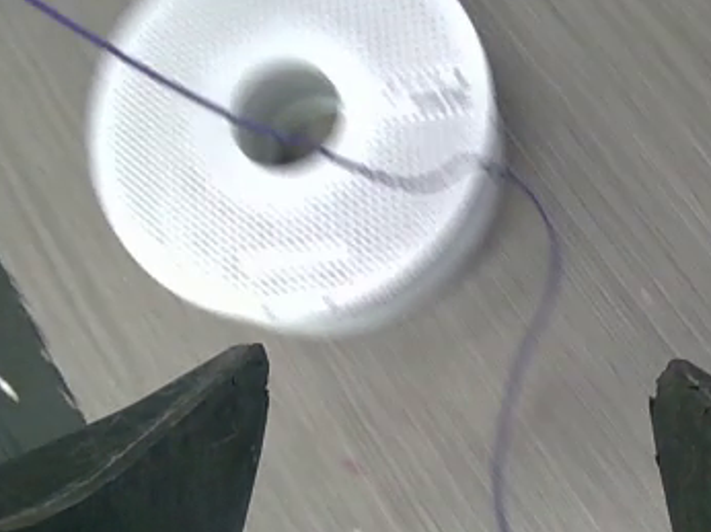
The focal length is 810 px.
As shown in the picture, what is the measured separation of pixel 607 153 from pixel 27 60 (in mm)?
352

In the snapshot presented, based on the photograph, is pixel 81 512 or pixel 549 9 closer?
pixel 81 512

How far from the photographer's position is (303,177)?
389mm

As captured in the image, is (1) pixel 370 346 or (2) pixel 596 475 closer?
(2) pixel 596 475

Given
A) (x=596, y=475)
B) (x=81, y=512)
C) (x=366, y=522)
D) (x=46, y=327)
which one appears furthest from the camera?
(x=46, y=327)

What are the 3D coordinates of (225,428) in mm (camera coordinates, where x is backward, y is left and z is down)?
(-131, 20, 26)

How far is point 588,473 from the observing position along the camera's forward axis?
0.394 metres

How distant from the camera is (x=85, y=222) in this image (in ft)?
1.608

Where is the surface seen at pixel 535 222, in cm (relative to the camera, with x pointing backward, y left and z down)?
(-42.3, -9.6, -2.3)

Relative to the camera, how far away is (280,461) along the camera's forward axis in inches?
17.17

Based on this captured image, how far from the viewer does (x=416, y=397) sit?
0.423 m

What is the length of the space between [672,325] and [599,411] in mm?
59

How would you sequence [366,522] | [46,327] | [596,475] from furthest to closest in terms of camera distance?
1. [46,327]
2. [366,522]
3. [596,475]

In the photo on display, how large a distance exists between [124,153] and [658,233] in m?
0.273

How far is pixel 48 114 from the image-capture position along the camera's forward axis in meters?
0.509

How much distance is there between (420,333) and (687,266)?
14.5 cm

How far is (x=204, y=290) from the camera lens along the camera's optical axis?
390 millimetres

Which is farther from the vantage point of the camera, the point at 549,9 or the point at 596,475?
the point at 549,9

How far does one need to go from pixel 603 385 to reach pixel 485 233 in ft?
0.332

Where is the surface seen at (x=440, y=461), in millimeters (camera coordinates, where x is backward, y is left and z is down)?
(-414, -45, 101)

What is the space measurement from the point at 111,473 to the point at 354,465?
34.3 centimetres

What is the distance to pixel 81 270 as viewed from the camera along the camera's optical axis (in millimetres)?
485

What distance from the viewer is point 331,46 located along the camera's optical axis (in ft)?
1.303
